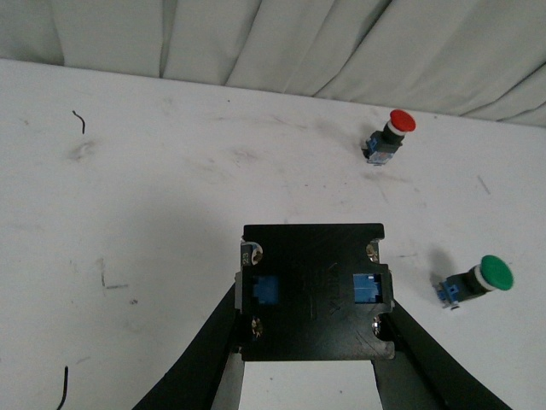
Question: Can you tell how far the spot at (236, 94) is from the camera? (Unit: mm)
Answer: 469 millimeters

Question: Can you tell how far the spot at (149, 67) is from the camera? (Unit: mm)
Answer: 412 millimeters

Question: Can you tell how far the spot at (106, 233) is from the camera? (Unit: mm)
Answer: 306 millimeters

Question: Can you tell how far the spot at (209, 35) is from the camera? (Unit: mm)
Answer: 386 millimeters

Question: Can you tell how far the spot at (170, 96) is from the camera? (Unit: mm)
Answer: 425 millimeters

